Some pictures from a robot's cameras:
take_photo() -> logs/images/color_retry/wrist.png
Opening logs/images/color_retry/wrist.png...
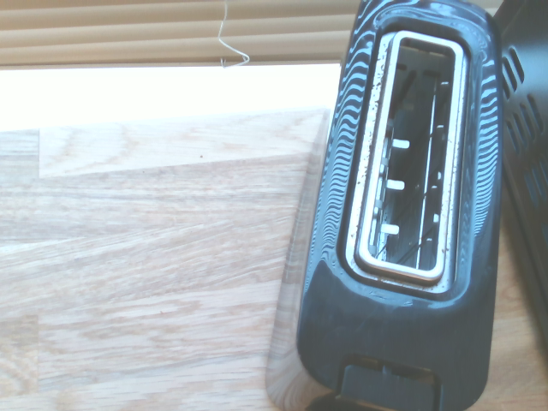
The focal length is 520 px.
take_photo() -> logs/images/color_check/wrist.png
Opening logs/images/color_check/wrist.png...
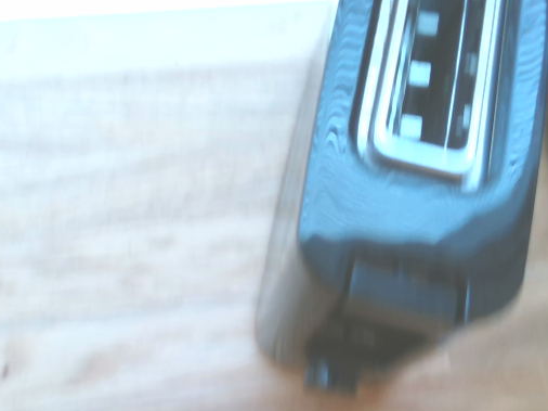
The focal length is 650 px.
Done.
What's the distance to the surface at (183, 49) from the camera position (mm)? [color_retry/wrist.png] Approximately 426mm.
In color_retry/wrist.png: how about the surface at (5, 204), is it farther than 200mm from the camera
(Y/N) Y.
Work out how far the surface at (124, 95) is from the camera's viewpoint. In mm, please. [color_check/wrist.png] It's 371mm away.
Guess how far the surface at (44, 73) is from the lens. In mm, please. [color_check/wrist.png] About 369mm.
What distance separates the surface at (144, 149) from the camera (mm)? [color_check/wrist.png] The depth is 361mm.
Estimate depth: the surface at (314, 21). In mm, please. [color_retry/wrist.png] I'd say 427mm.
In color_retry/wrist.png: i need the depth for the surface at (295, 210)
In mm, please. Around 374mm.
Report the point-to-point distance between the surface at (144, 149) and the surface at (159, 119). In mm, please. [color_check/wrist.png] Around 20mm, point to point.
